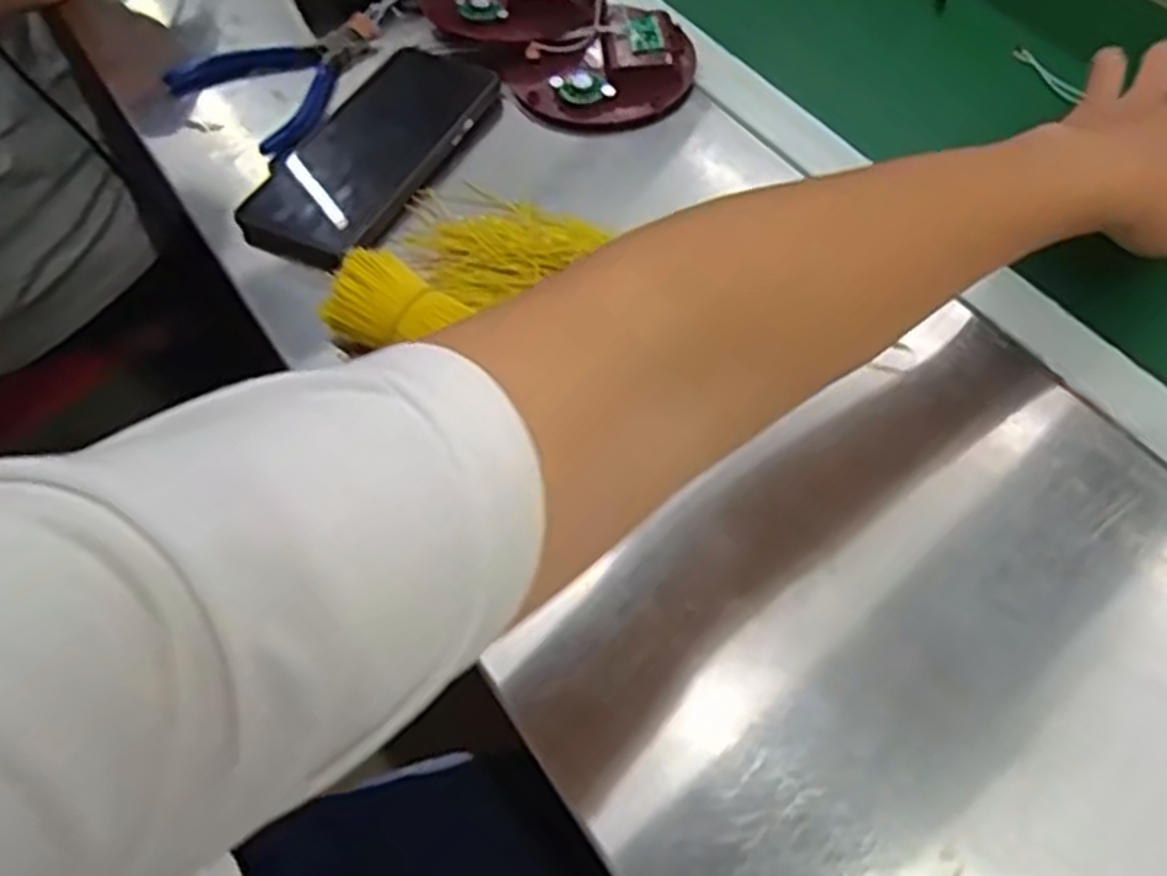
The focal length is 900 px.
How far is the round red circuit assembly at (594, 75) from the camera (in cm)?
57.8
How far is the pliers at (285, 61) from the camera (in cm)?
58.1
